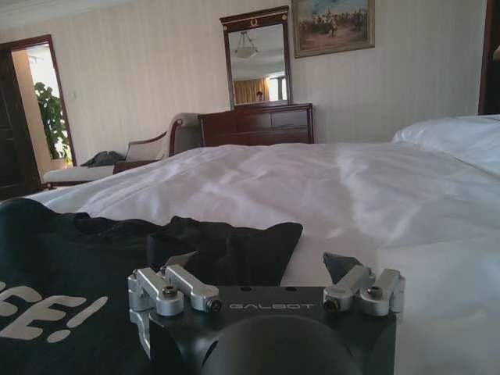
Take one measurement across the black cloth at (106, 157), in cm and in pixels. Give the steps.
Real size ≈ 42.6 cm
Edge pixels: (88, 160), (123, 156)
Apparent size = √((123 − 88)² + (160 − 156)²) = 35 px
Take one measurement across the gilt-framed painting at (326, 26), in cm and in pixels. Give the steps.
Real size ≈ 78.3 cm
Edge pixels: (294, 28), (373, 25)
Apparent size = √((373 − 294)² + (28 − 25)²) = 79 px
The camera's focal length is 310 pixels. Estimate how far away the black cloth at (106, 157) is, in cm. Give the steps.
Distance = focal length × real size / apparent size = 310 × 42.6 / 35 = 377.3 cm
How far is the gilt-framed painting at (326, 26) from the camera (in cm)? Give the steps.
Distance = focal length × real size / apparent size = 310 × 78.3 / 79 = 307.3 cm
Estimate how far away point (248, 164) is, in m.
0.89
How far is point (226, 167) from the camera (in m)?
0.85
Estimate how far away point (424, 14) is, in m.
2.92
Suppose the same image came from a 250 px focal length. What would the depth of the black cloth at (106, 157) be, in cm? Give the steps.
Distance = focal length × real size / apparent size = 250 × 42.6 / 35 = 304.3 cm
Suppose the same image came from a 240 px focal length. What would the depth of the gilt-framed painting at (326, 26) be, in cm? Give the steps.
Distance = focal length × real size / apparent size = 240 × 78.3 / 79 = 237.9 cm
